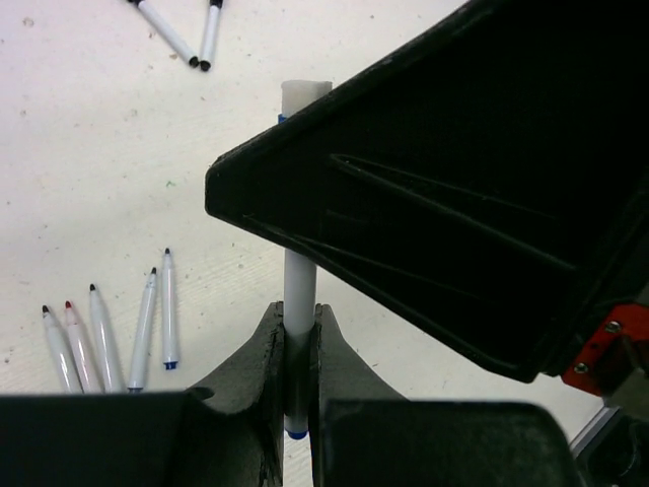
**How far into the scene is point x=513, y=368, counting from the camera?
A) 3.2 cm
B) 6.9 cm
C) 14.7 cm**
B)

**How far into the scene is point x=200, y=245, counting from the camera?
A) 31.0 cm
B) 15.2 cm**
A)

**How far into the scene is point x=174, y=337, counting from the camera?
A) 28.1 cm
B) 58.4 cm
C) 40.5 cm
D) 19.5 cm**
A)

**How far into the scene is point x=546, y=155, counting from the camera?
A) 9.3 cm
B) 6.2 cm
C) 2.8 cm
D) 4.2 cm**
B)

